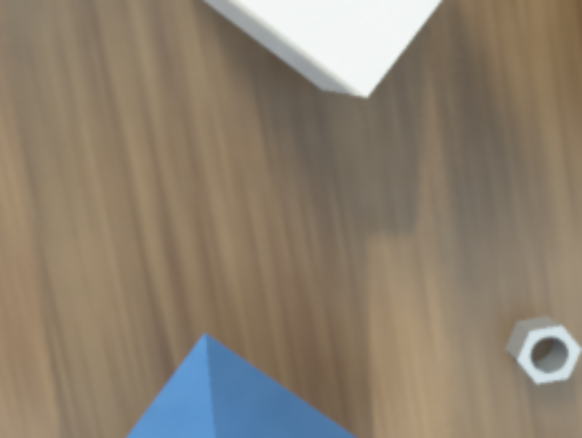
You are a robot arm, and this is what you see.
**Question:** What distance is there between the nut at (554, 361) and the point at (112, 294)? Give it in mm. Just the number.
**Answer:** 80

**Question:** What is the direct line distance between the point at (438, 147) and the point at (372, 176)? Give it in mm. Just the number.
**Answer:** 13

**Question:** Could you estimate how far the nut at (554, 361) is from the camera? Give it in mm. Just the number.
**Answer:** 137

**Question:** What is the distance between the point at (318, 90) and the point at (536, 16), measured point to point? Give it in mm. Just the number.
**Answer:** 39

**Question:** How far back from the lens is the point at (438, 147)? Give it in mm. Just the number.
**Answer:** 128

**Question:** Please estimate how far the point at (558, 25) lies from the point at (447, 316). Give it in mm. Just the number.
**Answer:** 54

